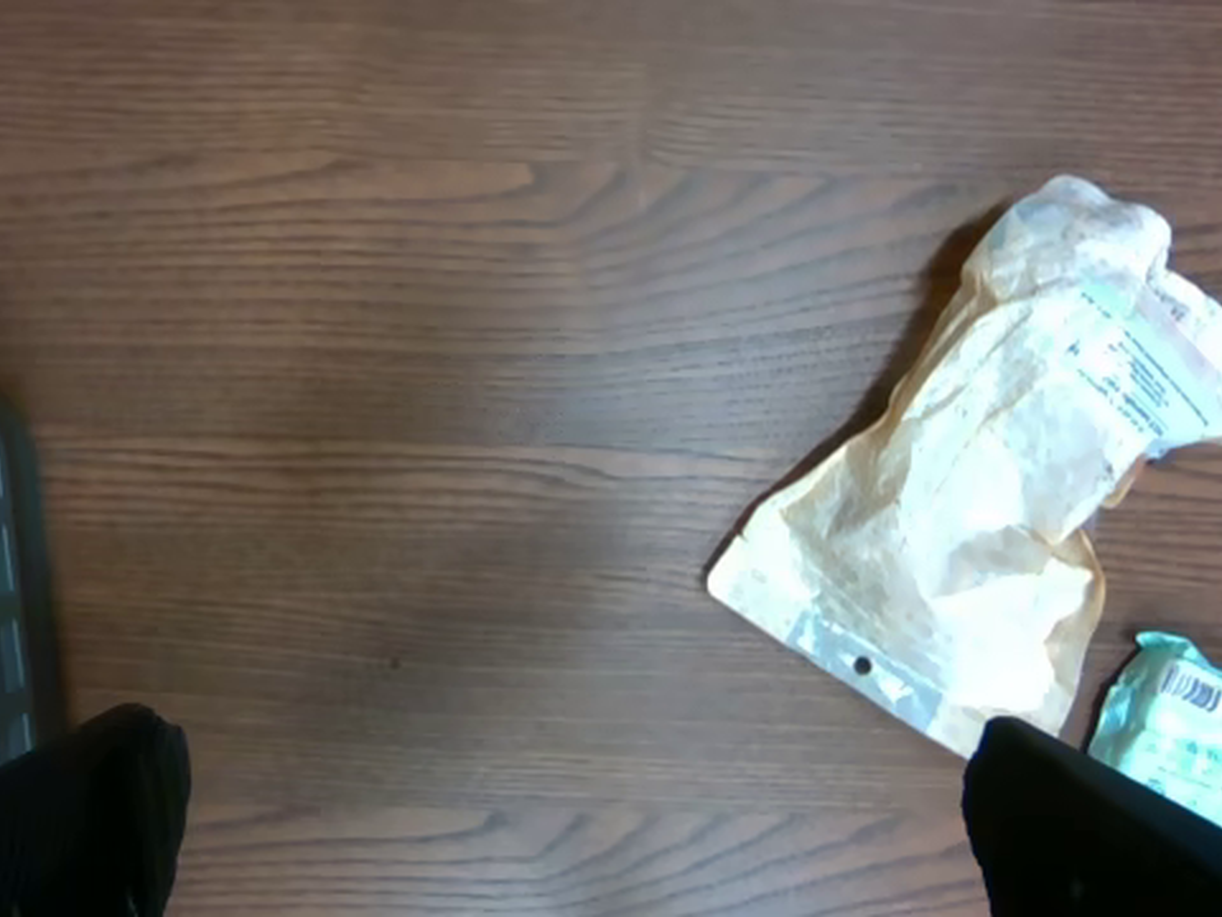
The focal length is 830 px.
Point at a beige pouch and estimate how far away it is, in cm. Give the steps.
Pixel: (912, 569)
Edge pixels: (837, 677), (1200, 294)
Span in the image = sqrt((1200 - 837)**2 + (677 - 294)**2) = 528 px
Physical span ~ 20.9 cm
Distance = focal length * physical span / span in the image = 830 * 20.9 / 528 = 32.9 cm
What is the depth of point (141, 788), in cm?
9.0
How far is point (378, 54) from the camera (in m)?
0.36
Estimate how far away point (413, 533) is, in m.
0.36
